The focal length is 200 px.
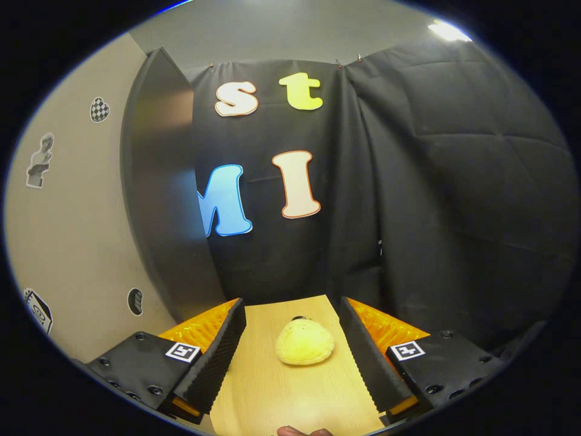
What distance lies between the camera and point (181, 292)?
1.054 feet

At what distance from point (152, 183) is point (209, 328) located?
304mm

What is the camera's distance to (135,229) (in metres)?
0.227

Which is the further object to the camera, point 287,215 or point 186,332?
point 287,215

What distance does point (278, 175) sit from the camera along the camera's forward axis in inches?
30.67

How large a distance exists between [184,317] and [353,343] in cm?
34.0

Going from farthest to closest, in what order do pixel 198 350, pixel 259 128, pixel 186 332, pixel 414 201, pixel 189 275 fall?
pixel 259 128 > pixel 414 201 > pixel 189 275 > pixel 186 332 > pixel 198 350

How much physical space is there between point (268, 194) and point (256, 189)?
5.4 cm

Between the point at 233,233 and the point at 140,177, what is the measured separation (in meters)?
0.552

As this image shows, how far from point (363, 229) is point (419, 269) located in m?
0.313

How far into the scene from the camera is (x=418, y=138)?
1.759 ft

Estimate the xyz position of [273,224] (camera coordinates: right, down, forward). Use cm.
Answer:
(-6.9, 3.3, 80.2)

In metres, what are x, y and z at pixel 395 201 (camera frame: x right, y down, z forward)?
(0.412, -0.074, 0.684)

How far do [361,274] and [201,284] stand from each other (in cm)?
71.2

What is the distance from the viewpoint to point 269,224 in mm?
798

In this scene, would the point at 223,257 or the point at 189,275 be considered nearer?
the point at 189,275

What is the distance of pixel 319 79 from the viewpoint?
757 mm

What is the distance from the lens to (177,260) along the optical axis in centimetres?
34.2

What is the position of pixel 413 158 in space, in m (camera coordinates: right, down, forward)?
(0.451, -0.252, 0.580)

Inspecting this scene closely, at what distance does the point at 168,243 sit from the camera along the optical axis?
1.047 ft

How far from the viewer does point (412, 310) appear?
63.3 centimetres

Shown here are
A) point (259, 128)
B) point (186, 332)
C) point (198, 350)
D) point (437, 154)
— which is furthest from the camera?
point (259, 128)
